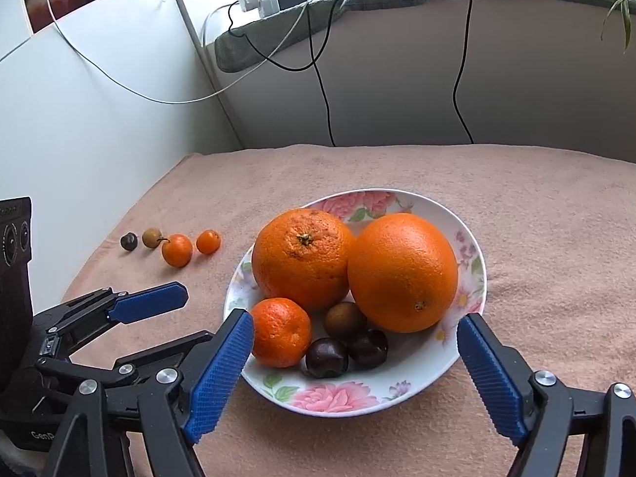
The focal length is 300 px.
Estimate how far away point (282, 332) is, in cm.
15.6
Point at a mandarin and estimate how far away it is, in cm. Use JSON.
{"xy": [281, 332], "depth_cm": 15.6}
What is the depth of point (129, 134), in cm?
40.4
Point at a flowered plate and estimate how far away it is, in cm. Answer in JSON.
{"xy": [366, 399], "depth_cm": 13.8}
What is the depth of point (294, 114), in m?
0.535
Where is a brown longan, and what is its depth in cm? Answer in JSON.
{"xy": [344, 318], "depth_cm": 17.9}
